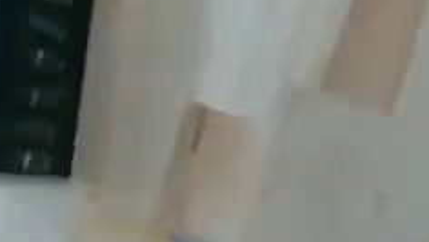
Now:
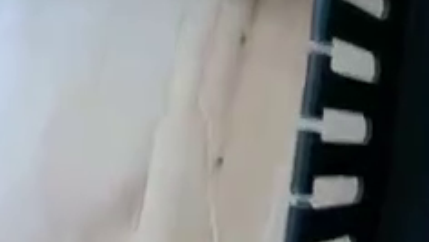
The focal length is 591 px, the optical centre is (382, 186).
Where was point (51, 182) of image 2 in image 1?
out of view
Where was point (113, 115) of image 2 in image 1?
out of view
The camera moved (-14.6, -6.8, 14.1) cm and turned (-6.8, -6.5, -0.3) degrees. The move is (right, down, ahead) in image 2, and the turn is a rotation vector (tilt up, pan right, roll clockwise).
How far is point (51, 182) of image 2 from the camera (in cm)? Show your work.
Same point in image 1: out of view, so can't triangulate
Depth ≈ 19.4 cm
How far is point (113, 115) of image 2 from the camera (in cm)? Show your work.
Same point in image 1: out of view, so can't triangulate
Depth ≈ 18.3 cm
